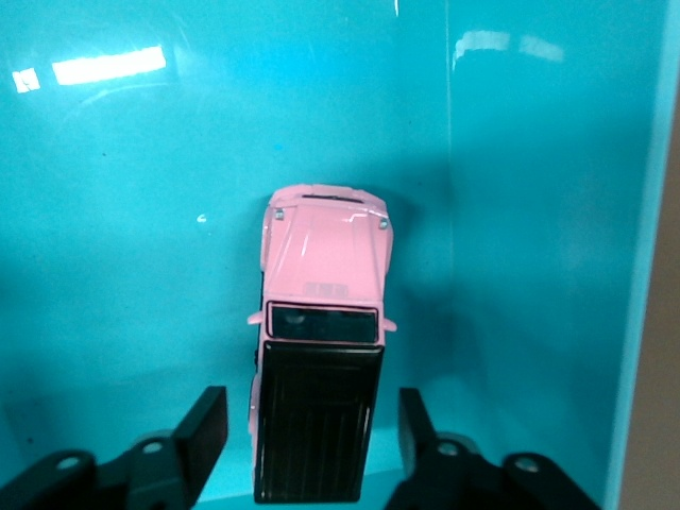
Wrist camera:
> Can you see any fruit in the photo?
No, there isn't any
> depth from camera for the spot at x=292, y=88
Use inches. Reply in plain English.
The z-distance from the camera to the spot at x=292, y=88 is 6.6 inches.
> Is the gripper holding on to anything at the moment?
No, its jaws are open and don't appear to be gripping anything.
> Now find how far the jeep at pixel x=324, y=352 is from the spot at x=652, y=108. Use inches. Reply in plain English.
The distance from the spot at x=652, y=108 to the jeep at pixel x=324, y=352 is 4.4 inches.
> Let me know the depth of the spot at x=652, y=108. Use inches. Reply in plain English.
In this image, the depth of the spot at x=652, y=108 is roughly 3.3 inches.
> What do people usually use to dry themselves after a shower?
A towel
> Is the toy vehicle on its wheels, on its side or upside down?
Upright, on its wheels
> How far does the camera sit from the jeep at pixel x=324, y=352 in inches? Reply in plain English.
Measured from the camera, the jeep at pixel x=324, y=352 is 5.7 inches away.
